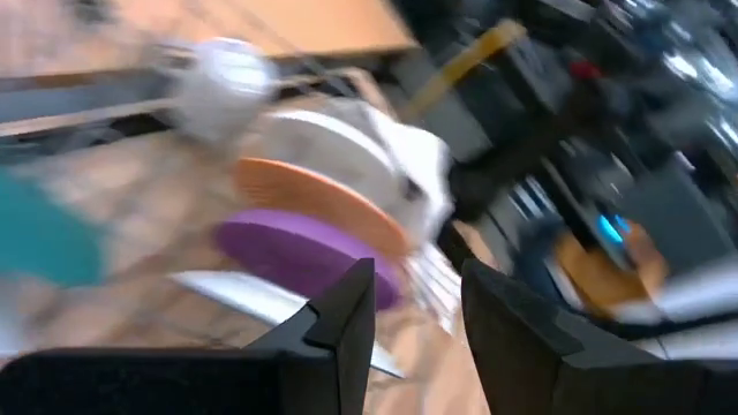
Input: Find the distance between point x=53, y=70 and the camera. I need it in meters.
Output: 0.408 m
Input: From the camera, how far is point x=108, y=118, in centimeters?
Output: 42.8 cm
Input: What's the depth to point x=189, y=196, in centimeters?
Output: 46.1 cm
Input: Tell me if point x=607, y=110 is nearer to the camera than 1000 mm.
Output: yes
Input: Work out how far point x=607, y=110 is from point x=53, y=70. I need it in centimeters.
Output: 67.7 cm
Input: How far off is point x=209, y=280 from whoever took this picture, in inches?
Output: 10.2 in
